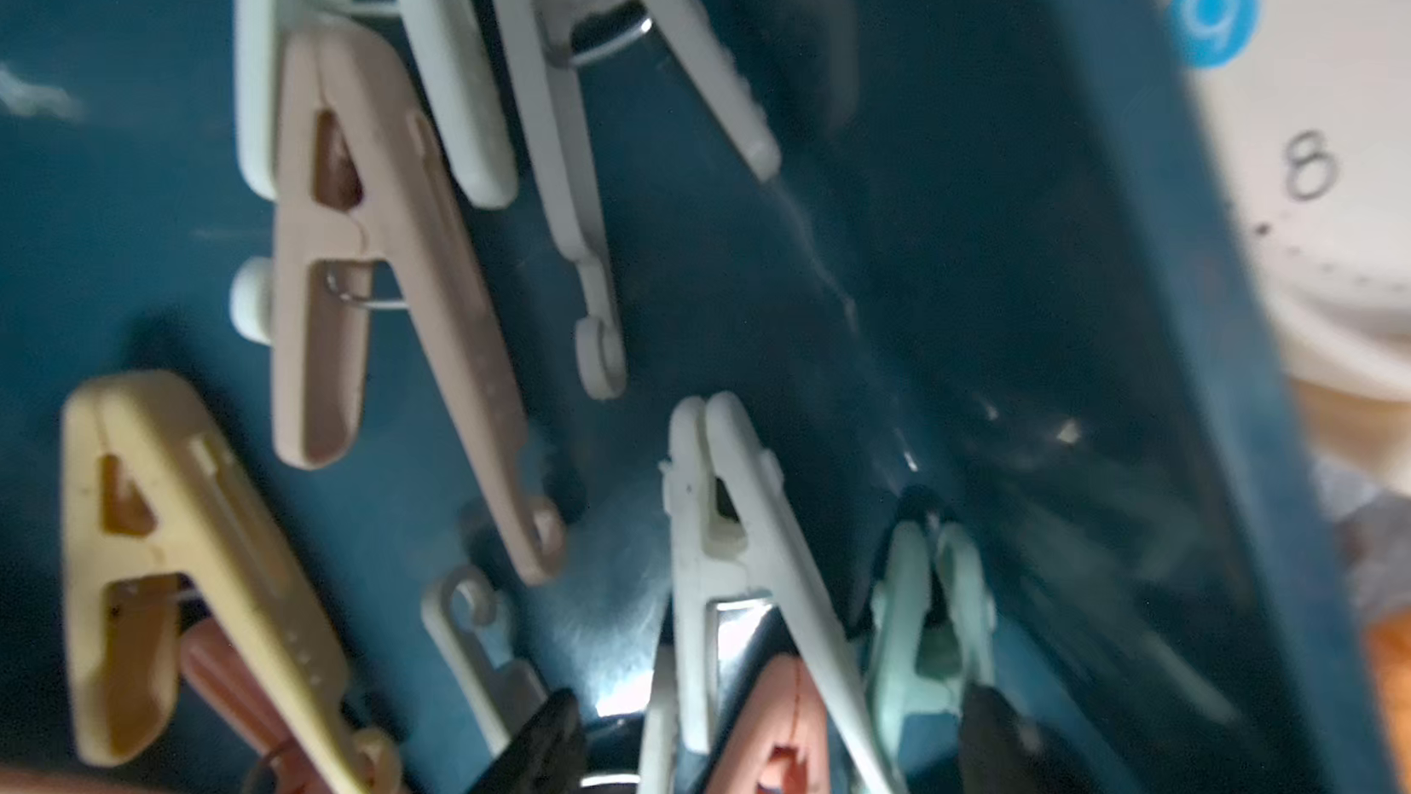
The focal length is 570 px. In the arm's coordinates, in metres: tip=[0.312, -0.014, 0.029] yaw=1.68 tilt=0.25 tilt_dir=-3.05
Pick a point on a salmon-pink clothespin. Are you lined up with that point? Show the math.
Salmon-pink clothespin: pixel (771, 783)
Going straight down, the gripper lands at: (762, 707)
Gap right in the image ≈ 0.001 m
Gap up in the image ≈ -0.014 m
Image right, in the arm's axes = (cos(yaw), sin(yaw)) = (cos(1.68), sin(1.68)) = (-0.109, 0.994)
Image up, in the arm's axes = (-sin(yaw), cos(yaw)) = (-0.994, -0.109)
Move = gap right · image right + gap up · image up = 0.001 · (-0.109, 0.994) + (-0.014) · (-0.994, -0.109) = (0.014, 0.003) m
Target = tip + move = (0.312, -0.014) + (0.014, 0.003) = (0.326, -0.011) m
Distance to move = √(0.014² + 0.003²) = 0.014 m
Lined up (within 0.02 m)? 0.014 < 0.02, so yes
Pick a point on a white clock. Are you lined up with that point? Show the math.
White clock: pixel (1378, 160)
Going straight down, the gripper lands at: (762, 707)
Gap right in the image ≈ 0.071 m
Gap up in the image ≈ 0.080 m
Image right, in the arm's axes = (cos(yaw), sin(yaw)) = (cos(1.68), sin(1.68)) = (-0.109, 0.994)
Image up, in the arm's axes = (-sin(yaw), cos(yaw)) = (-0.994, -0.109)
Move = gap right · image right + gap up · image up = 0.071 · (-0.109, 0.994) + 0.080 · (-0.994, -0.109) = (-0.087, 0.062) m
Target = tip + move = (0.312, -0.014) + (-0.087, 0.062) = (0.225, 0.048) m
Distance to move = √((-0.087)² + 0.062²) = 0.107 m
Lined up (within 0.02 m)? 0.107 ≥ 0.02, so no
